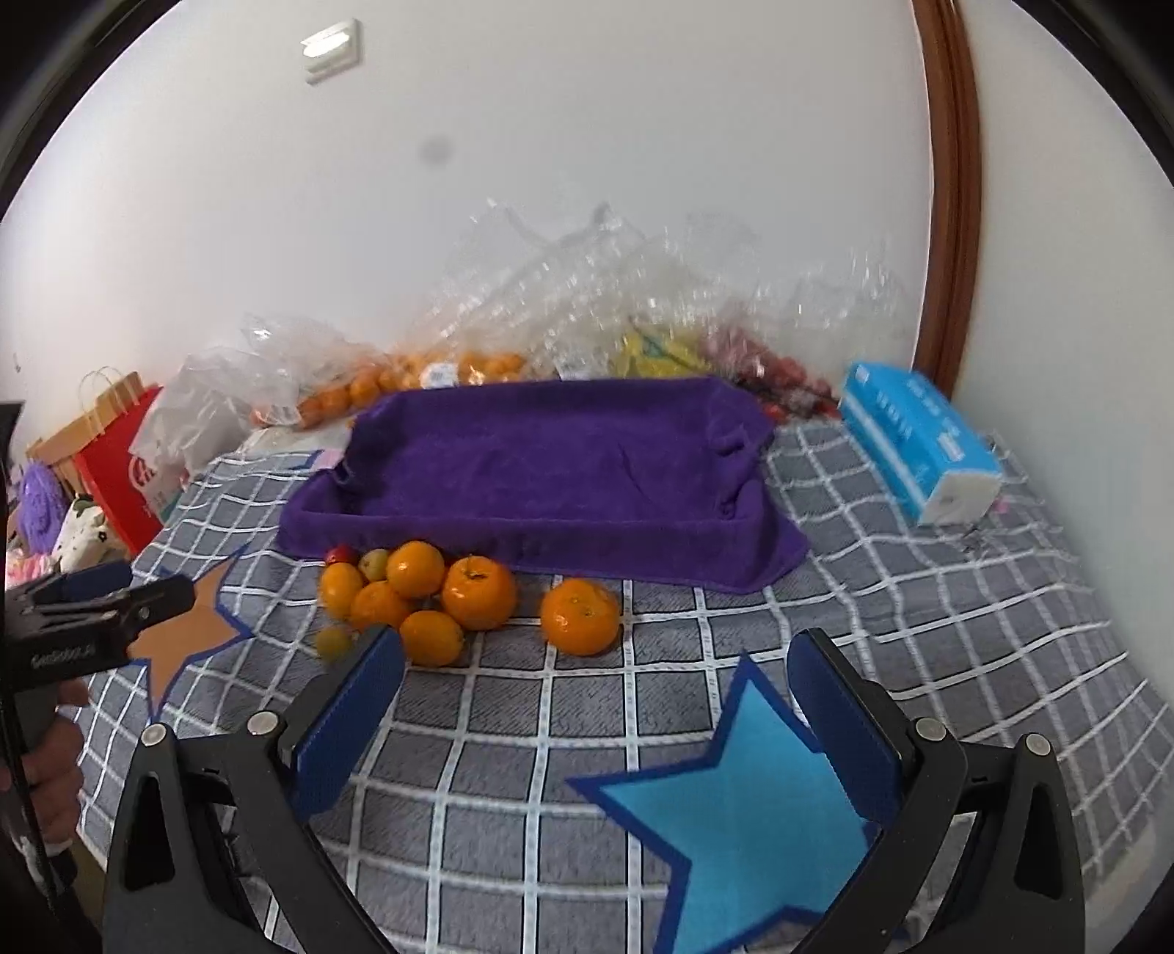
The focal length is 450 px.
Input: In a horizontally flipped, selfie-style version of this photo, is the blue tissue pack on the left or right?
Output: left
Input: If you subtract the horizontal image position of the orange located at (478, 594) from that of the blue tissue pack, measured from the left edge, is the result positive?
Output: yes
